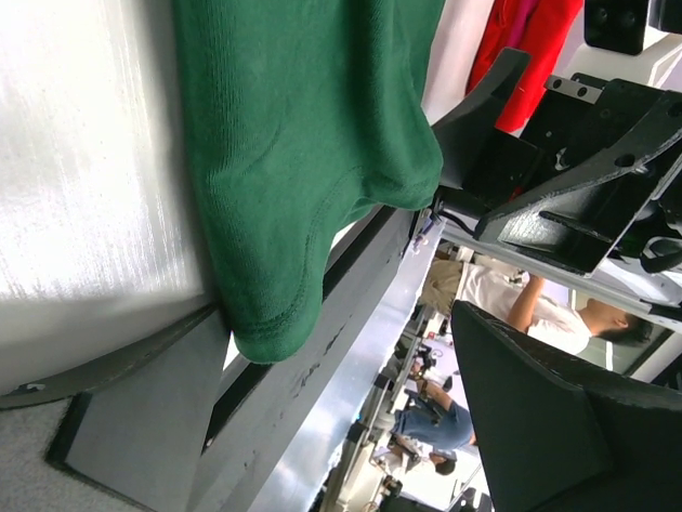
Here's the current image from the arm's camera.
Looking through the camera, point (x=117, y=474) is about 3 inches away.
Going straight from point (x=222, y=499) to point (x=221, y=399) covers 3 inches.
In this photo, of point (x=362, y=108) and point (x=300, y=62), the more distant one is point (x=362, y=108).
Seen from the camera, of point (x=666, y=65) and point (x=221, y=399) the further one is point (x=666, y=65).
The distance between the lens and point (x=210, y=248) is 5 inches.
